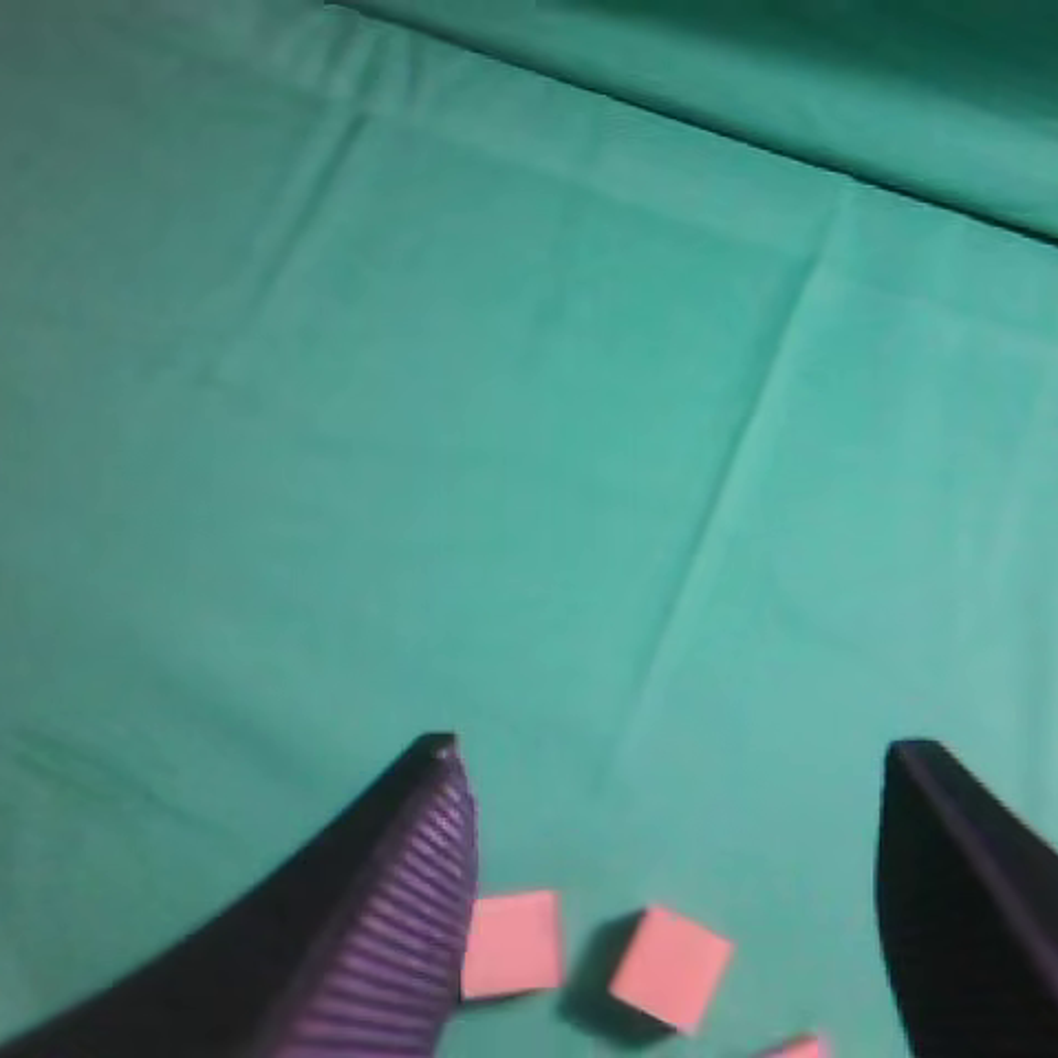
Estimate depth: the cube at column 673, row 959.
34.0 cm

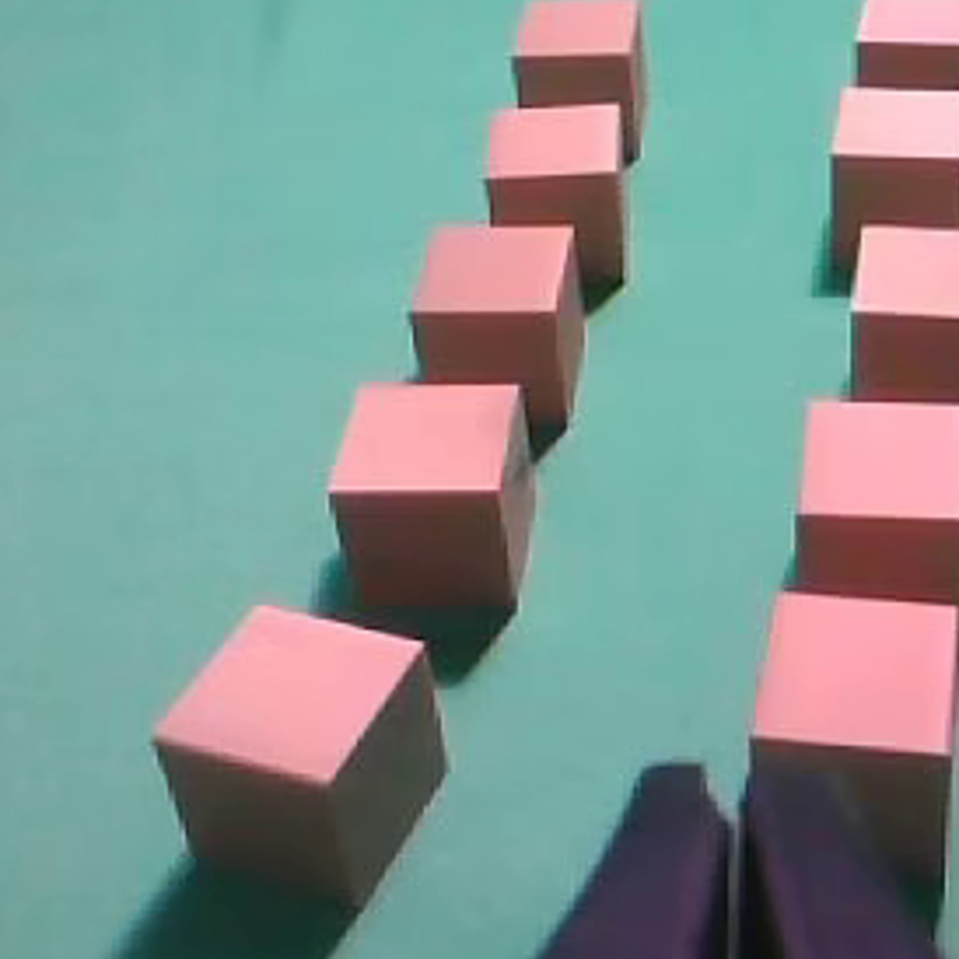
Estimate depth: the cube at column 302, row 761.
24.5 cm

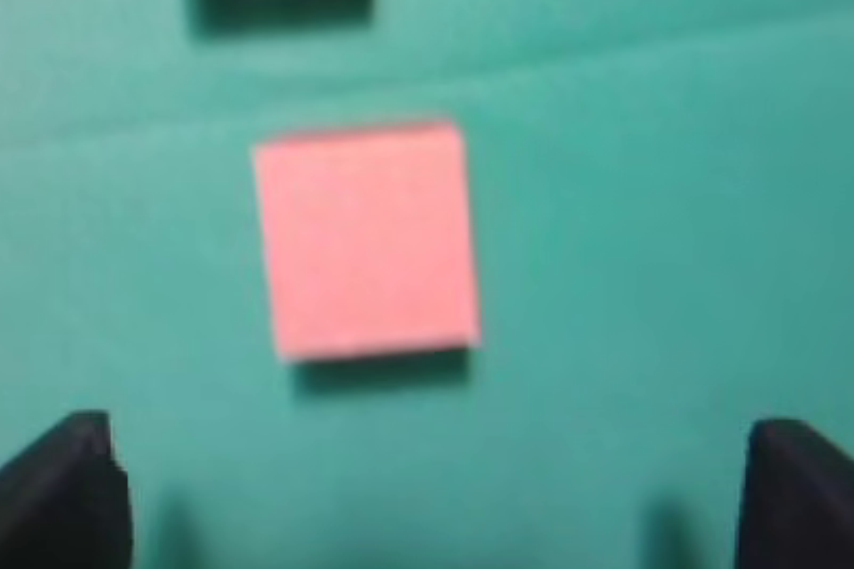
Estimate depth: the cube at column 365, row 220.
15.3 cm

